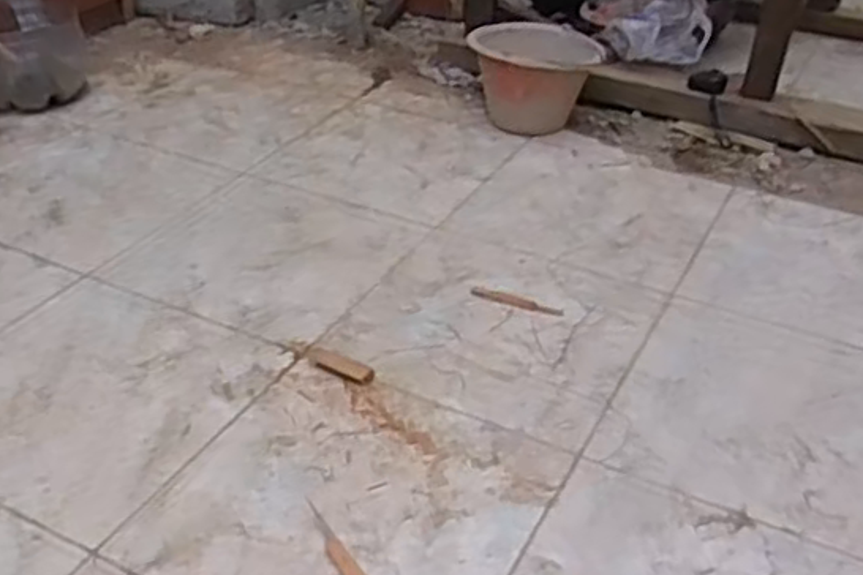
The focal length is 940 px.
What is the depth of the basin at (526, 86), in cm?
186.4
